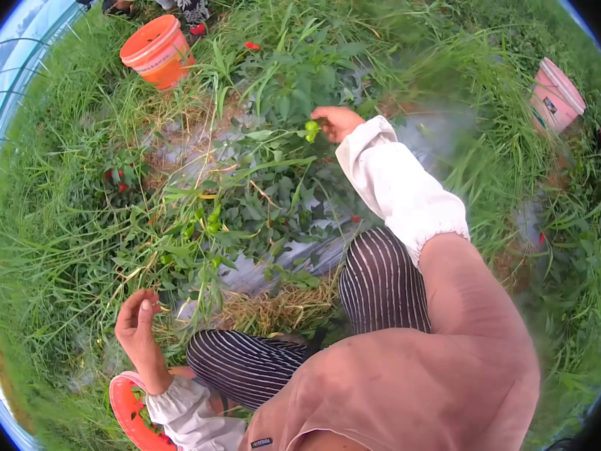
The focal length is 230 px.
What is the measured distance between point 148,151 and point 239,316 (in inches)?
31.88

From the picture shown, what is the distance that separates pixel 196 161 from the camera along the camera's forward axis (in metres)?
0.793

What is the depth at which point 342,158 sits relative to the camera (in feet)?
1.387

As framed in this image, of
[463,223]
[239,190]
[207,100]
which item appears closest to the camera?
[463,223]

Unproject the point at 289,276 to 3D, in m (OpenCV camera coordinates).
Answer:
(-0.032, 0.150, 0.673)

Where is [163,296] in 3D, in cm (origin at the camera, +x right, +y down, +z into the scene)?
(-48.9, 25.5, 69.3)

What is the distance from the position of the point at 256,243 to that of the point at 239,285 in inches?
6.66

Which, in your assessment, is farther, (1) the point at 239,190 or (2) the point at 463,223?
(1) the point at 239,190

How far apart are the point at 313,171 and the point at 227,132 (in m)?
0.441

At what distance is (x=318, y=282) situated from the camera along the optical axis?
654mm

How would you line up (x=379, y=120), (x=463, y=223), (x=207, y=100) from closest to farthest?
1. (x=463, y=223)
2. (x=379, y=120)
3. (x=207, y=100)

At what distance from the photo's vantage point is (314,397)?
225 millimetres

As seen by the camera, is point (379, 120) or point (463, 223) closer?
point (463, 223)

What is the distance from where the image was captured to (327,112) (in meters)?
0.425

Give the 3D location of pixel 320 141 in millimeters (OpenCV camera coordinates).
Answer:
(48, -202, 529)

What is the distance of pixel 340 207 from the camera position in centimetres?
64.5

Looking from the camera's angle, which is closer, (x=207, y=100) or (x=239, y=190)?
(x=239, y=190)

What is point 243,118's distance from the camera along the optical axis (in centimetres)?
81.1

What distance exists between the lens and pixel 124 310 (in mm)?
260

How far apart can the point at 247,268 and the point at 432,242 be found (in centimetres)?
53.5

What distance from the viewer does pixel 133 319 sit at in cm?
27.6

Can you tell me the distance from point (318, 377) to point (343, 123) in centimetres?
42.8

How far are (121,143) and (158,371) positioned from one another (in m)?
1.126
